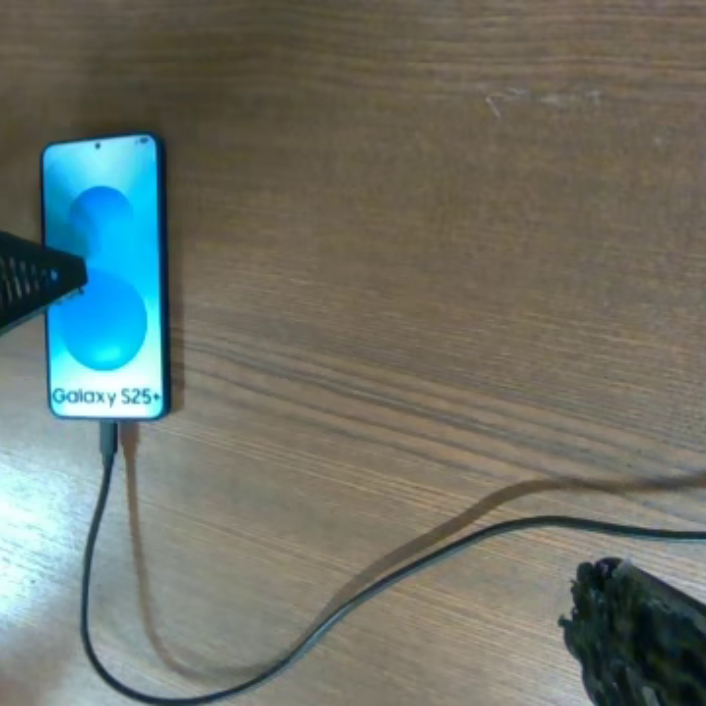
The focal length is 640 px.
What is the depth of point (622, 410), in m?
0.271
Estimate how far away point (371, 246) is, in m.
0.311
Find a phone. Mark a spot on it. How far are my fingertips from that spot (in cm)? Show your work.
Where the fingertips would meet: at (283, 585), depth ≈ 9.5 cm
Phone: at (100, 169), depth ≈ 35.8 cm
Ahead = object depth − fingertip depth = 35.8 − 9.5 = 26.3 cm
Right of the fingertips ≈ -10.3 cm
Down from the fingertips ≈ -13.8 cm
Total distance = √(ahead² + right² + down²) = √(26.3² + (-10.3)² + (-13.8)²) = 31.4 cm
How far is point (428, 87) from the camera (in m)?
0.299
